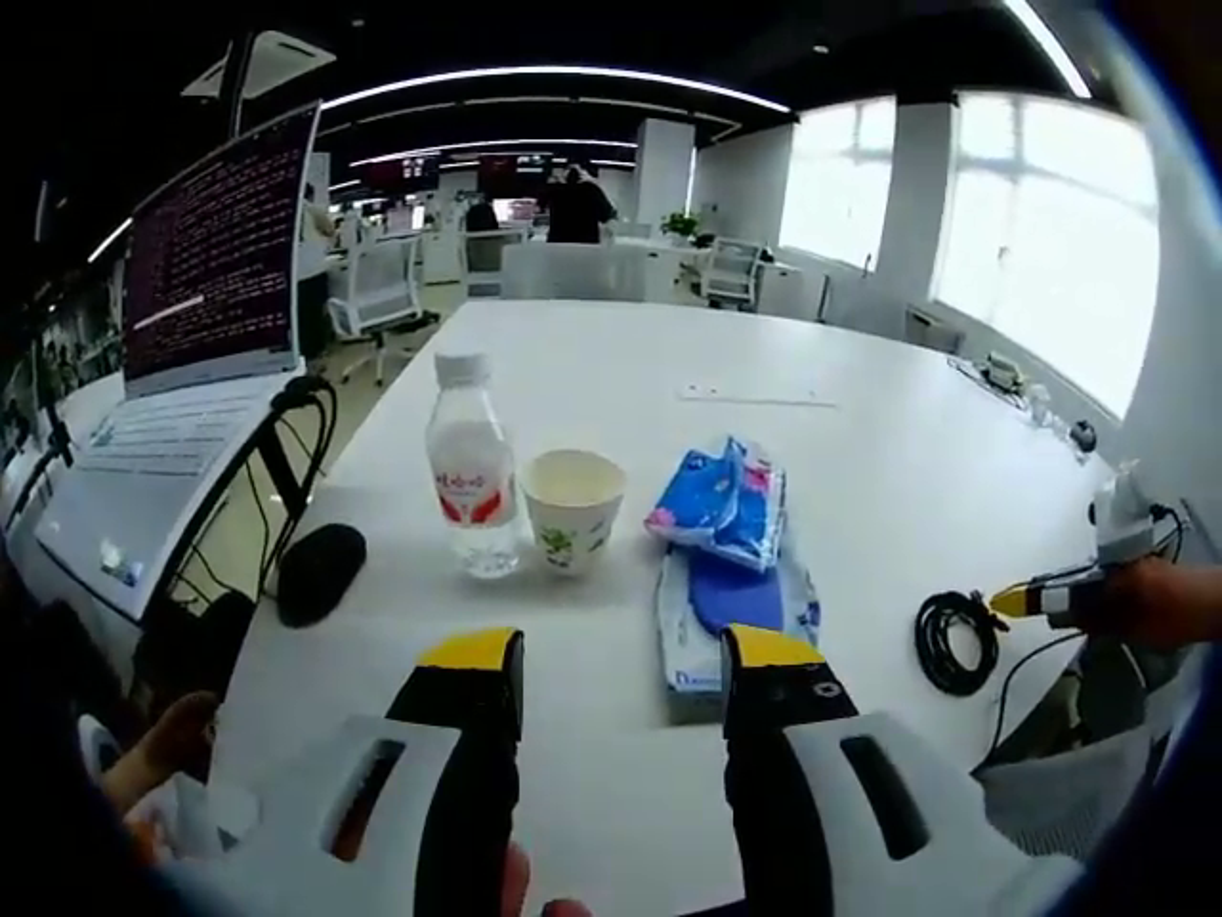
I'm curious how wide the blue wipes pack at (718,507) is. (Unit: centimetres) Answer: 10.8 centimeters.
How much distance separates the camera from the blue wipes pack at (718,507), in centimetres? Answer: 32.8 centimeters.
